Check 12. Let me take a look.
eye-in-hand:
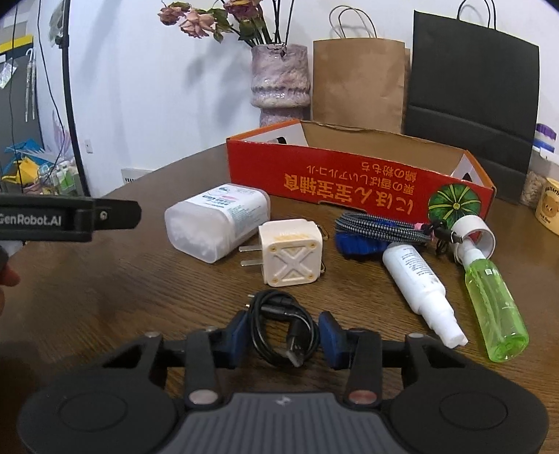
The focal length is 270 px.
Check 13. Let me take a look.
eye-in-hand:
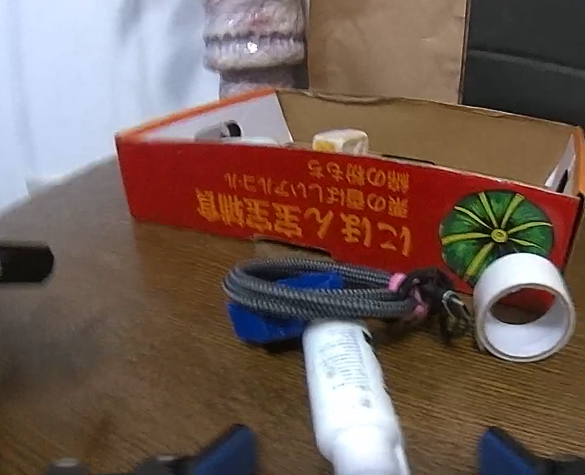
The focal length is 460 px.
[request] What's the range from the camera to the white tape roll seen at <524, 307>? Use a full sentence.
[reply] The z-distance from the camera to the white tape roll seen at <524, 307> is 21.3 centimetres.
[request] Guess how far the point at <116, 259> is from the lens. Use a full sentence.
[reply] Along the camera's viewing axis, the point at <116, 259> is 30.8 centimetres out.
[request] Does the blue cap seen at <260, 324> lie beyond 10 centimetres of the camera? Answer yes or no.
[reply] Yes.
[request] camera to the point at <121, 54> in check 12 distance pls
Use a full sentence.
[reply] The picture puts the point at <121, 54> in check 12 at a depth of 82.8 centimetres.
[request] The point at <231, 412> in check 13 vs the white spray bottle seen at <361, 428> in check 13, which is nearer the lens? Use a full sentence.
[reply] From the camera's viewpoint, the closer of the point at <231, 412> in check 13 and the white spray bottle seen at <361, 428> in check 13 is the white spray bottle seen at <361, 428> in check 13.
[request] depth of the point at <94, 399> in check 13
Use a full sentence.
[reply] In camera coordinates, the point at <94, 399> in check 13 has a depth of 18.5 centimetres.
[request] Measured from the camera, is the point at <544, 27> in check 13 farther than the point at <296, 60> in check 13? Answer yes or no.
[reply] No.
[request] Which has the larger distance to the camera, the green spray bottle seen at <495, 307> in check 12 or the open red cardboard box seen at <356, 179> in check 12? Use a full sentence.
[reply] Measured from the camera, the farther of the green spray bottle seen at <495, 307> in check 12 and the open red cardboard box seen at <356, 179> in check 12 is the open red cardboard box.
